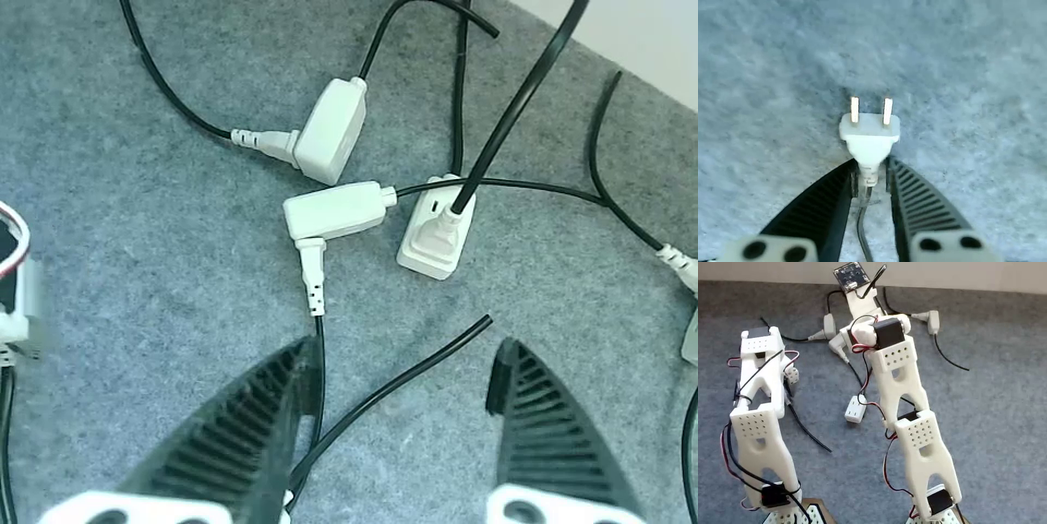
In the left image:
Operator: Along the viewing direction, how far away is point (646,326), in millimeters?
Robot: Approximately 276 millimeters
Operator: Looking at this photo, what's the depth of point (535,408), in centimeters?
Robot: Approximately 10.0 centimeters
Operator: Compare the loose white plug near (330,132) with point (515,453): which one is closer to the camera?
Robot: Point (515,453)
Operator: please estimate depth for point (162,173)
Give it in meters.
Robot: Approximately 0.271 meters
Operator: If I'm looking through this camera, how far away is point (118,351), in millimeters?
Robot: Approximately 247 millimeters
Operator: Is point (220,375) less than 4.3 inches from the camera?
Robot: No
